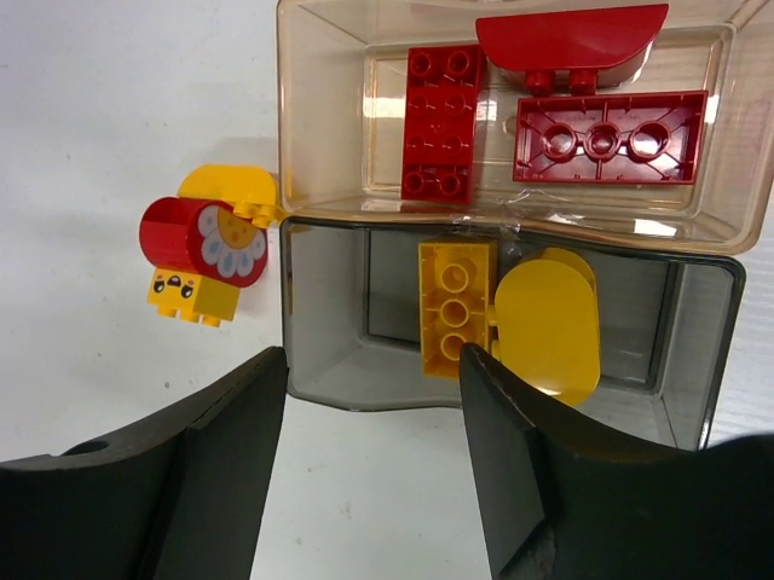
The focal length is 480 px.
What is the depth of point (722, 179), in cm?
16.3
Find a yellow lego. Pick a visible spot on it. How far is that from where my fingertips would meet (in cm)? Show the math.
Where the fingertips would meet: pixel (372, 355), depth ≈ 14.9 cm
Yellow lego: pixel (457, 272), depth ≈ 21.3 cm
Ahead = object depth − fingertip depth = 21.3 − 14.9 = 6.4 cm
Right of the fingertips ≈ 3.5 cm
Down from the fingertips ≈ -2.9 cm
Straight-line distance = √(ahead² + right² + down²) = √(6.4² + 3.5² + (-2.9)²) = 7.8 cm
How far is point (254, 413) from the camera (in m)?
0.112
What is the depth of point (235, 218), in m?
0.248
